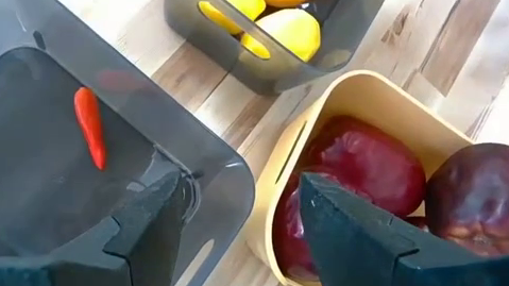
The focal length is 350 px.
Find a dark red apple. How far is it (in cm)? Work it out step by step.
Location: (366, 157)
Opposite edges: (320, 133), (424, 194)
Apparent size = sqrt((424 - 320)**2 + (194 - 133)**2) = 121 px
Physical size ~ 8.1 cm
Depth = focal length * physical size / apparent size = 350 * 8.1 / 121 = 23.4 cm
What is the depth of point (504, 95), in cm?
36.4
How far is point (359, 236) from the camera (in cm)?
7.1
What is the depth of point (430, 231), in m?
0.219
